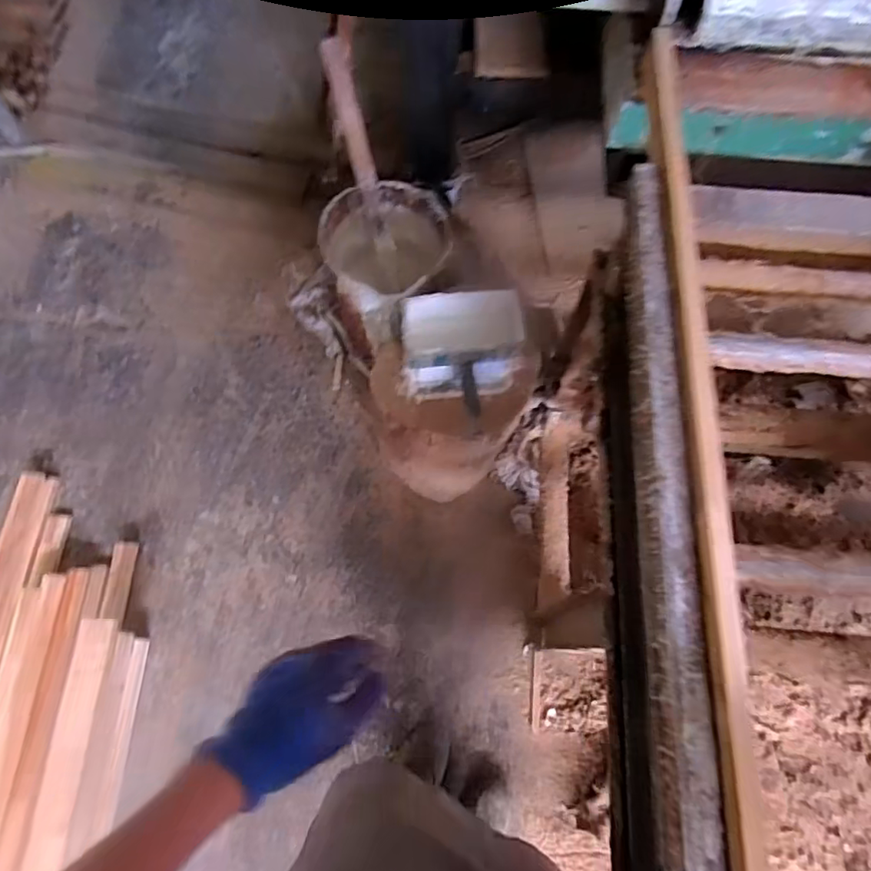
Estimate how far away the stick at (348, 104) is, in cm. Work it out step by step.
Endpoints: (329, 36), (365, 192)
Real size ≈ 32.5 cm
Apparent size = √((365 - 329)² + (192 - 36)²) = 160 px
Focal length ≈ 550 px
Depth = focal length · real size / apparent size = 550 · 32.5 / 160 = 111.7 cm
